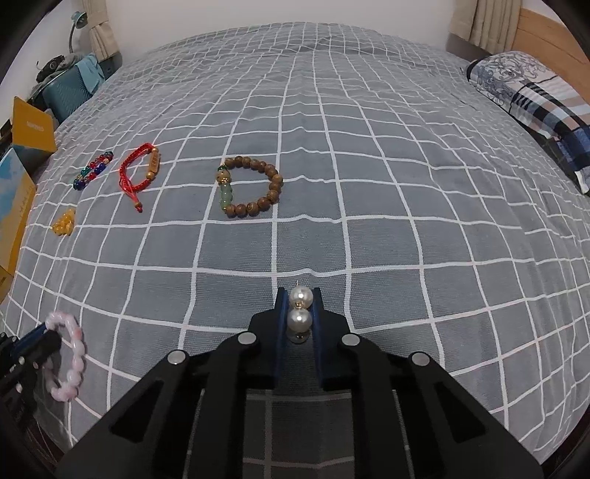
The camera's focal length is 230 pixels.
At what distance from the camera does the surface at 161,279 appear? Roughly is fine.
122mm

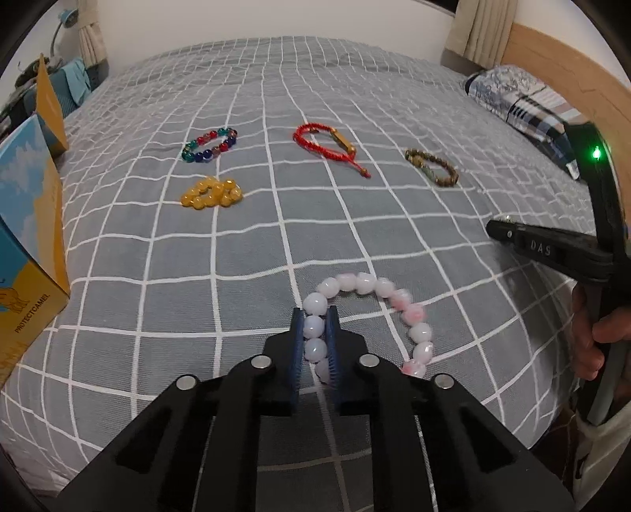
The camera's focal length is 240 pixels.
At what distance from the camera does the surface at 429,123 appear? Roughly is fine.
332mm

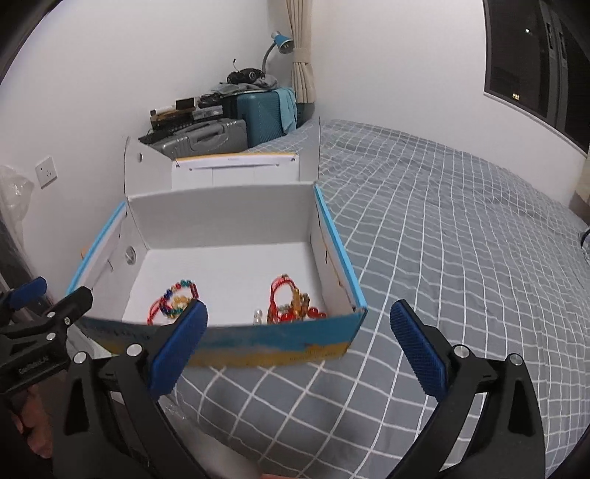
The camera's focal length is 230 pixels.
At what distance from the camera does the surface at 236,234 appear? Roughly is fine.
390mm

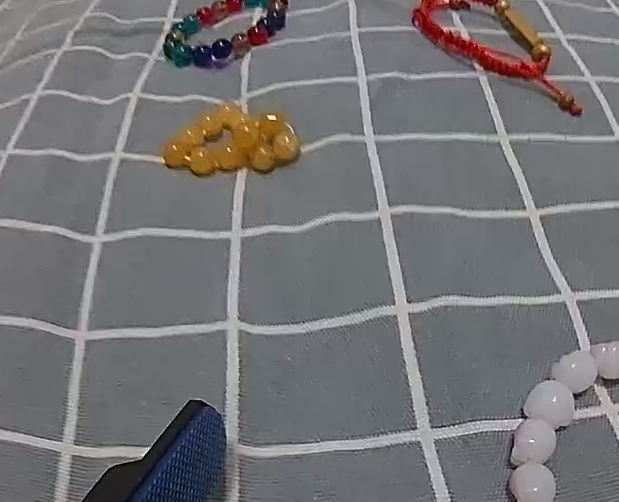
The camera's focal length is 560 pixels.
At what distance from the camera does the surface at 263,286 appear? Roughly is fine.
166mm

